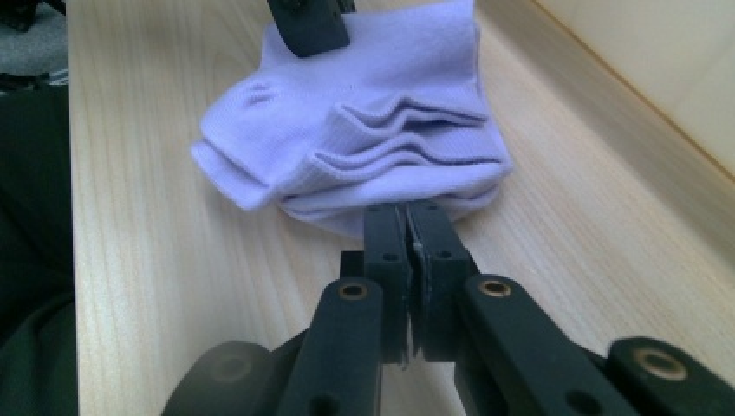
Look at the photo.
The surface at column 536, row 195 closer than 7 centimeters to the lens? no
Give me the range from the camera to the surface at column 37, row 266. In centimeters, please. around 24.0 centimeters
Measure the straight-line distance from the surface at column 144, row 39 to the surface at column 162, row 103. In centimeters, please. around 4.9 centimeters
